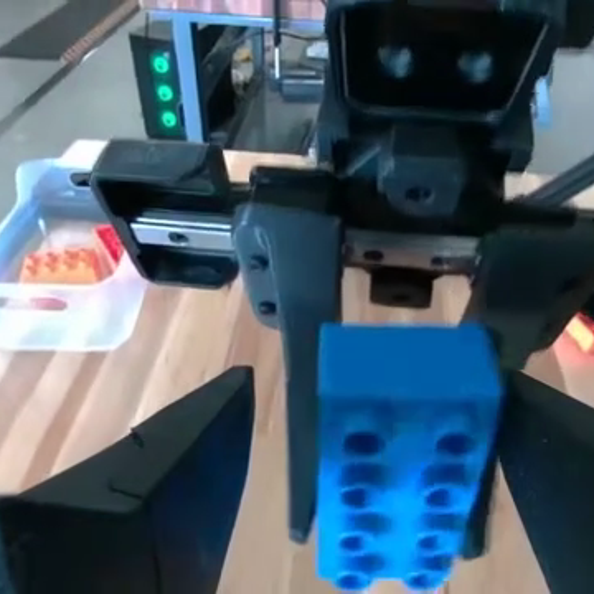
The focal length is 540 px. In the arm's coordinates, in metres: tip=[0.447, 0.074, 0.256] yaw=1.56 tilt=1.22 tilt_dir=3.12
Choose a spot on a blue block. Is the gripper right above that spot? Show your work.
Blue block: at (411, 393)
Where the gripper would land: (381, 394)
Offset right in the picture ≈ 0.003 m
Offset up in the picture ≈ -0.014 m
Picture right, in the arm's axes = (cos(yaw), sin(yaw)) = (cos(1.56), sin(1.56)) = (0.011, 1.000)
Picture up, in the arm's axes = (-sin(yaw), cos(yaw)) = (-1.000, 0.011)
Move = offset right × picture right + offset up × picture up = 0.003 × (0.011, 1.000) + (-0.014) × (-1.000, 0.011) = (0.014, 0.003) m
Target = tip + move = (0.447, 0.074) + (0.014, 0.003) = (0.461, 0.077) m
Length of the move = √(0.014² + 0.003²) = 0.014 m
Lined up (within 0.02 m)? 0.014 < 0.02, so yes
